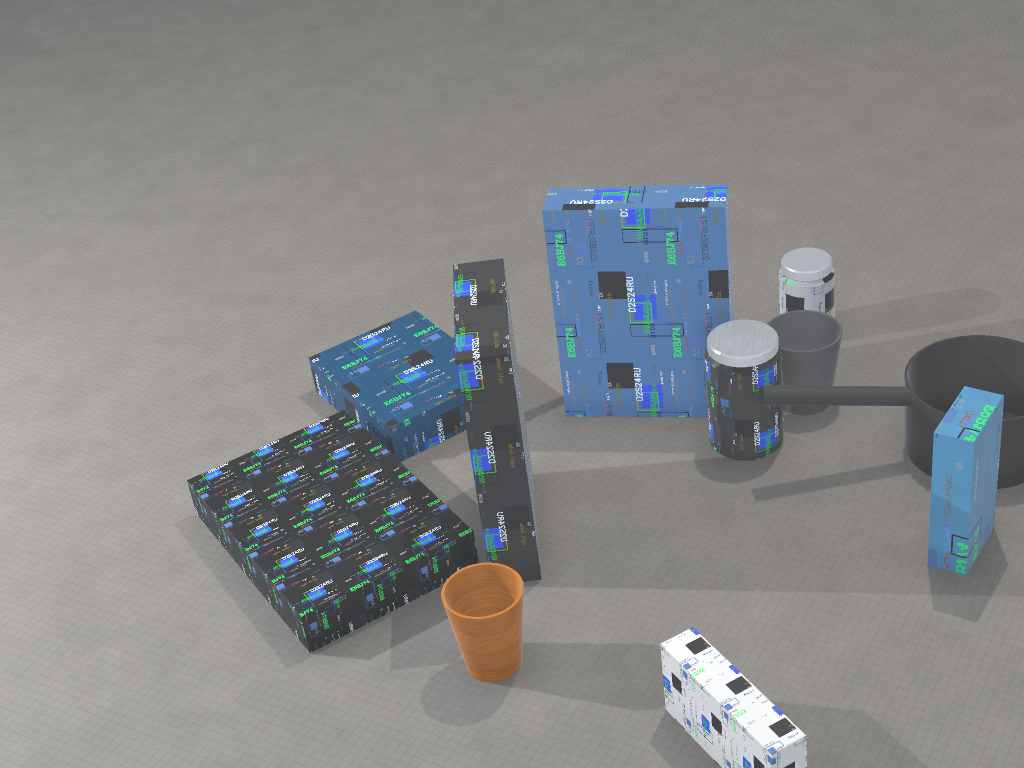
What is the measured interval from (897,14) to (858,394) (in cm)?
135.0

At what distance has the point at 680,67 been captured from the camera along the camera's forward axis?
2765mm

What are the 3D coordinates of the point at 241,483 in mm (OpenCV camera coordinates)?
(-313, 115, 1808)

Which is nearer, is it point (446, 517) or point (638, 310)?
point (446, 517)

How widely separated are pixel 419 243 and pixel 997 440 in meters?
1.014

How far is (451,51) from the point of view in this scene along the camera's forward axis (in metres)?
2.946

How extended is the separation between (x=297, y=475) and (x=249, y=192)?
2.855 feet

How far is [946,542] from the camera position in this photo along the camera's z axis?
5.281 ft

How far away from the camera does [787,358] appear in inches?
71.98

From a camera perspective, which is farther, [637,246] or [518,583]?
[637,246]

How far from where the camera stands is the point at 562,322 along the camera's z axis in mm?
1855

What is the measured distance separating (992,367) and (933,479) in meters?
0.308

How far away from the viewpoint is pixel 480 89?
278.6 centimetres

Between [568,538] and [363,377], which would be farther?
[363,377]

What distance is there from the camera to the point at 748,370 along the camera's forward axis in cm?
174.6

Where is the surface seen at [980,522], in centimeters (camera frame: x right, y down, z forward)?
(48.5, 14.3, 161.9)

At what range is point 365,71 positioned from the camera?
9.560ft
